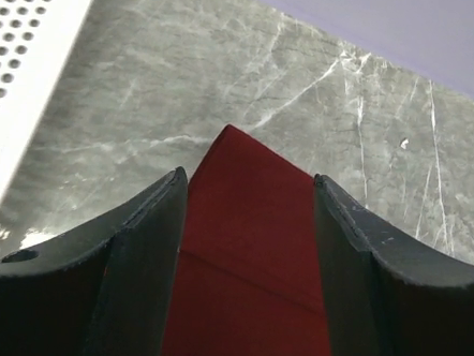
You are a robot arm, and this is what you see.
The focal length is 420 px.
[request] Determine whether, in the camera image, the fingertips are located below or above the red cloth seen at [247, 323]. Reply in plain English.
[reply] In the camera image, the fingertips are above the red cloth seen at [247, 323].
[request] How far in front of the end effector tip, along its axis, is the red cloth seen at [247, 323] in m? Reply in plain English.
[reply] The red cloth seen at [247, 323]: 0.008 metres.
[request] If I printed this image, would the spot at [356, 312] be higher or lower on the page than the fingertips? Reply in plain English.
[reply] In the image, the spot at [356, 312] appears lower than the fingertips.
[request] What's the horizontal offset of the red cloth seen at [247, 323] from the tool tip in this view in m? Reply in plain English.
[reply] From here, 0.008 metres to the left.
